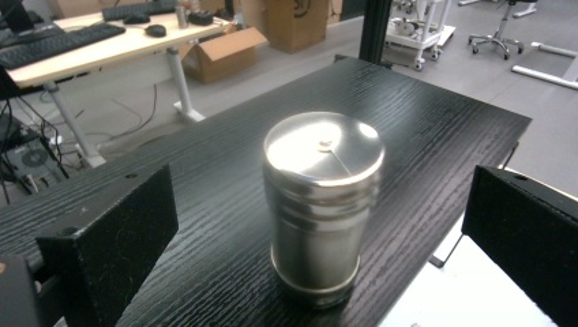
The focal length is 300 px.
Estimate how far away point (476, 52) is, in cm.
263.4
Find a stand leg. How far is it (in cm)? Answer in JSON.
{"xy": [183, 105], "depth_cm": 174.0}
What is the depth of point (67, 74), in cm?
93.7
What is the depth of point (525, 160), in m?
1.547
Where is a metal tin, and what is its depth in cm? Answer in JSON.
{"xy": [323, 149], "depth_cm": 9.8}
